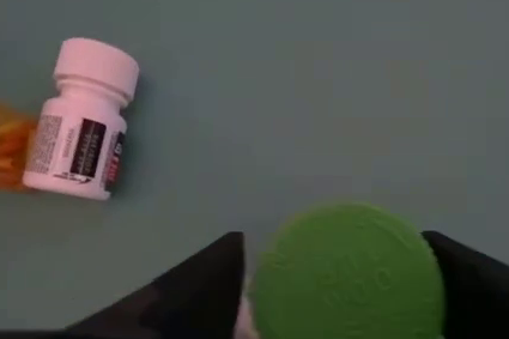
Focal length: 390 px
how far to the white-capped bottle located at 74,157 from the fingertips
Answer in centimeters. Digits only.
12
